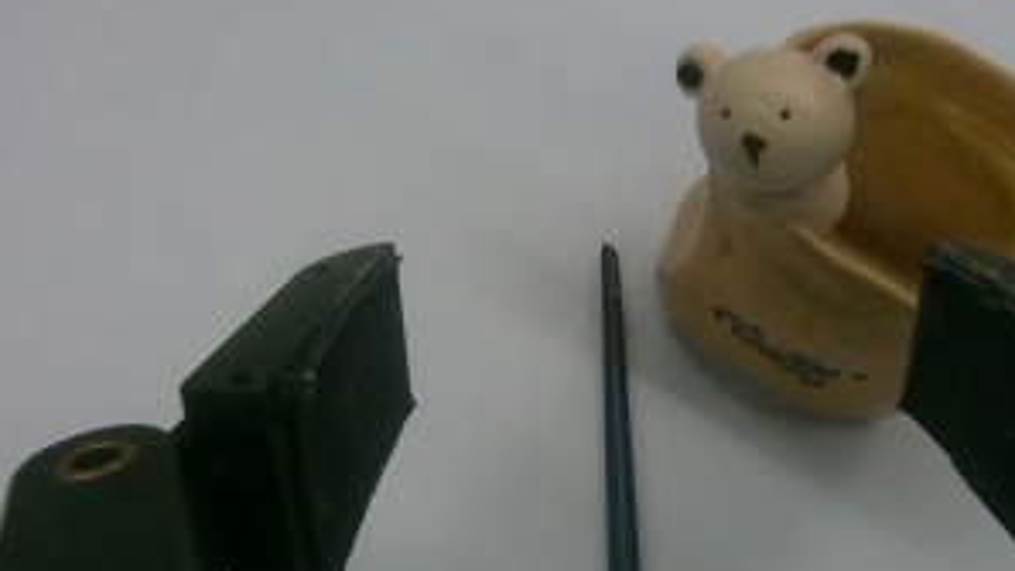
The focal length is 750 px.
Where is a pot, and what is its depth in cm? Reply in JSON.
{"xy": [842, 275], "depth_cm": 14.4}
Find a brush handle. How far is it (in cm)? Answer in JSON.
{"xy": [620, 466], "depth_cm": 19.9}
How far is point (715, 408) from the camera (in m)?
0.208
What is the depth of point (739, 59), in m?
0.132
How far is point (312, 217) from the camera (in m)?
0.229
